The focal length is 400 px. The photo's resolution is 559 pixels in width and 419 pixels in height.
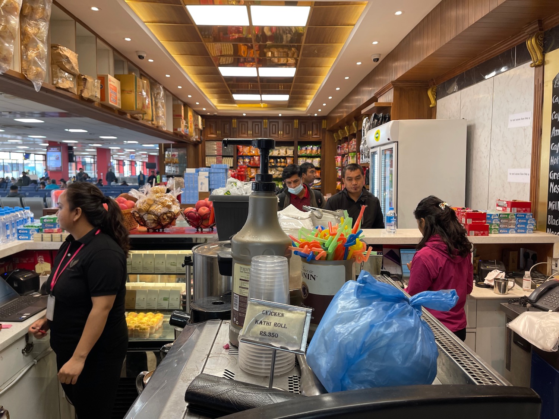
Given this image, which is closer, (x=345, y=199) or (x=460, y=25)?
(x=460, y=25)

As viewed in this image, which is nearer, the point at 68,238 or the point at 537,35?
the point at 68,238

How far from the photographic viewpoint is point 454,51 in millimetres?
4215

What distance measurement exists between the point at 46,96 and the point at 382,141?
3801 mm

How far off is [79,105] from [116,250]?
3012mm

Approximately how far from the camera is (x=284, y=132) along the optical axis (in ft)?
38.5

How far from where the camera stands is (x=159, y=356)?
293cm

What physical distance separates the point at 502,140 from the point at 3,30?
4.36 meters

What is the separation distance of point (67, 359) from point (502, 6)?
3770 mm

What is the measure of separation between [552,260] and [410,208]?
5.68 ft

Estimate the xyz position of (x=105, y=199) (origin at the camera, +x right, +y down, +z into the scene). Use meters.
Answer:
(-1.01, -0.06, 2.33)

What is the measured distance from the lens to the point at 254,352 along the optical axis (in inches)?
30.3

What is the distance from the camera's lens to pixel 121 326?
227 centimetres

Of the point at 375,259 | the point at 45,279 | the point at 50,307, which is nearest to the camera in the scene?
the point at 375,259

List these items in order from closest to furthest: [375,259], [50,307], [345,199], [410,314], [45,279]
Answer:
[410,314]
[375,259]
[50,307]
[45,279]
[345,199]

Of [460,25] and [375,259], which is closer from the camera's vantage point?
[375,259]

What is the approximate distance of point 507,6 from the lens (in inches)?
120

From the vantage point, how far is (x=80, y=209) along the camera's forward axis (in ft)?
7.09

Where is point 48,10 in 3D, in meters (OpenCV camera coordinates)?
(-1.89, -1.63, 3.30)

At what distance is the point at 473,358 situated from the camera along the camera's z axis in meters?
0.79

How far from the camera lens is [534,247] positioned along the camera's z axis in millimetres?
3453

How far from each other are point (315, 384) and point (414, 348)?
19cm

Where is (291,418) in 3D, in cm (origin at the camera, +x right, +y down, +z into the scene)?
(2, 27, 53)
